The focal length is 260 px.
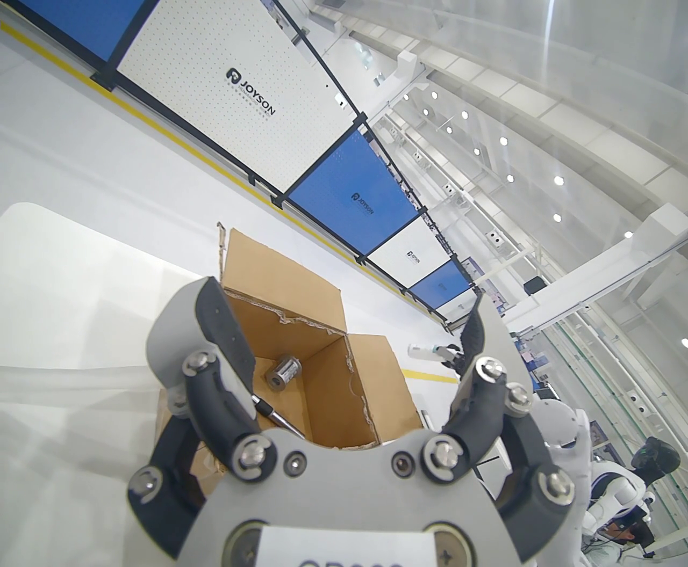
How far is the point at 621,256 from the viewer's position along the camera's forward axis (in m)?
5.40

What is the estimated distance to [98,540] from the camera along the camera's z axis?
23.4 centimetres

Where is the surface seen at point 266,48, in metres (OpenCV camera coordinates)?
(-0.568, -1.584, 1.638)

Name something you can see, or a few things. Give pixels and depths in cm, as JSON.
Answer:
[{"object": "rod", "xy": [273, 415], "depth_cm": 47.9}, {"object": "cylinder", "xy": [282, 372], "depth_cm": 51.6}]

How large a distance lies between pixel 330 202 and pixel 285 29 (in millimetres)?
1408

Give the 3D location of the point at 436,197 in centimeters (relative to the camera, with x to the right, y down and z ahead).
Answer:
(279.4, -283.3, 835.6)

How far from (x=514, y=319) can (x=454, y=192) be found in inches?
171.86

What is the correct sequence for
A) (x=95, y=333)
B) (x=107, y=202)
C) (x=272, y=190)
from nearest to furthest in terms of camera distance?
1. (x=95, y=333)
2. (x=107, y=202)
3. (x=272, y=190)

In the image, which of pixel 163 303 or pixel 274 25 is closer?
pixel 163 303

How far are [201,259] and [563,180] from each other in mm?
9293

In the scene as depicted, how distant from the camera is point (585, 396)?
24.072 ft

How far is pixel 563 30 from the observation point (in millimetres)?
5037

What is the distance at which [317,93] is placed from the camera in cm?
193.8

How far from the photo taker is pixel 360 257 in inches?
139.21

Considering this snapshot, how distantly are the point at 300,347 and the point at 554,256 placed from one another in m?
9.13

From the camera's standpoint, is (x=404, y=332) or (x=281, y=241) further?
(x=404, y=332)

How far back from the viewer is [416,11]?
7.92 meters

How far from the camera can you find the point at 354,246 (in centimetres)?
337.2
